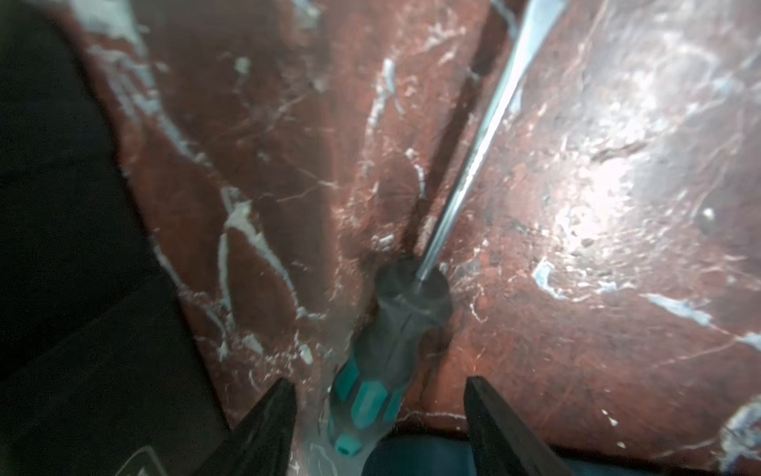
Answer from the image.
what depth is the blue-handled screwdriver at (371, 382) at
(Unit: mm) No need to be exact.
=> 95 mm
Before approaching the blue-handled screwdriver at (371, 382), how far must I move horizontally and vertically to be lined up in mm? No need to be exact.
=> Left 3 mm, up 1 mm
